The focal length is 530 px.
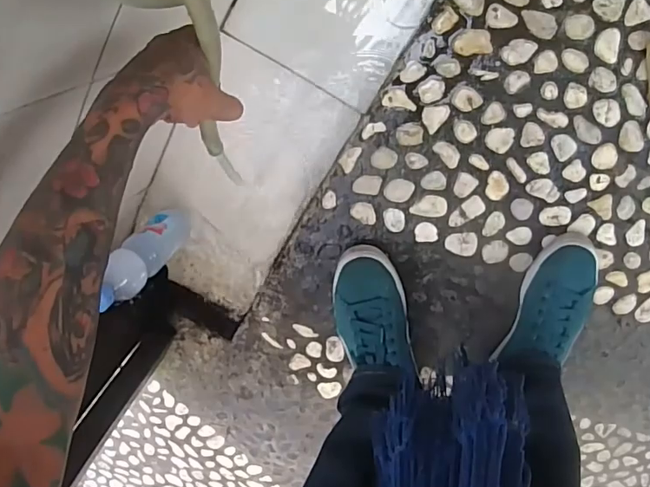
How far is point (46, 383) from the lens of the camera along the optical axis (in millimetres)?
241

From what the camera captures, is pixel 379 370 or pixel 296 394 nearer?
pixel 379 370

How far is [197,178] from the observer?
771 mm

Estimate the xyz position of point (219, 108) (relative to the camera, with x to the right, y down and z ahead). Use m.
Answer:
(-0.085, -0.110, 0.417)

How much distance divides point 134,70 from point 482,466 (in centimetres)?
43.7

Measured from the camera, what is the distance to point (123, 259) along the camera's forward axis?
67.8 cm

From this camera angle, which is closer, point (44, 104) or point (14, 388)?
point (14, 388)

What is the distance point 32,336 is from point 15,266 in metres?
0.040

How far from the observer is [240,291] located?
86.1cm

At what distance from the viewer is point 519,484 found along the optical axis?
1.422ft

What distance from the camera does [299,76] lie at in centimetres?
69.4

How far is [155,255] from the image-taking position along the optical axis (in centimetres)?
73.0

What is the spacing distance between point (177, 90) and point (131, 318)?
513 mm

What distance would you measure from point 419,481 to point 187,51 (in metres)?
0.435

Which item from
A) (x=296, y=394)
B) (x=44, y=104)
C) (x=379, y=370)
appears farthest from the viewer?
(x=296, y=394)

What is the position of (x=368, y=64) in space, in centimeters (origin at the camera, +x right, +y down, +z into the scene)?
(5.6, -23.7, 67.6)

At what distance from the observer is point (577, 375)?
747 millimetres

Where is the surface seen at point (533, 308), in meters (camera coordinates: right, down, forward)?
(0.272, 0.082, 0.654)

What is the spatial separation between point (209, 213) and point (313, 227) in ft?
0.564

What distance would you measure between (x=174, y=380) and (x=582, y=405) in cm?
70.3

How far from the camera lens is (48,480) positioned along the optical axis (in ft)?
0.729

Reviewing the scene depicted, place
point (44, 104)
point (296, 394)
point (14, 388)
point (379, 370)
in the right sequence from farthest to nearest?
1. point (296, 394)
2. point (379, 370)
3. point (44, 104)
4. point (14, 388)
